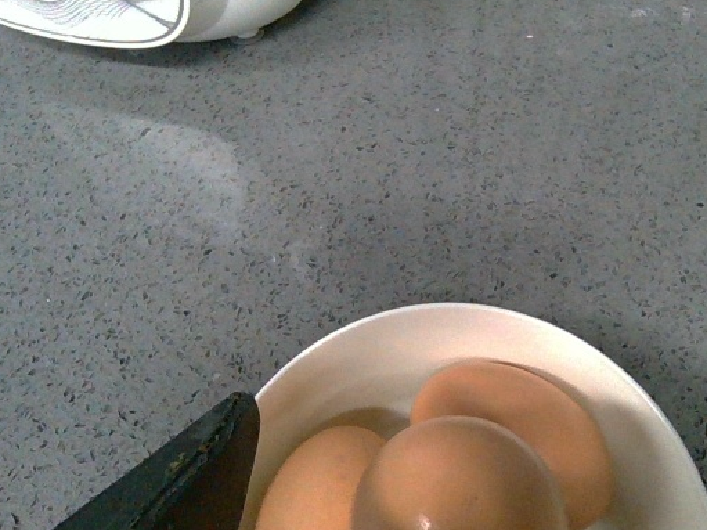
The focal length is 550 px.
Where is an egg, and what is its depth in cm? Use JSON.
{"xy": [460, 509], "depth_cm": 8.7}
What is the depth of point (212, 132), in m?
0.254
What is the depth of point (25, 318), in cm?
20.5
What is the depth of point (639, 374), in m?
0.184
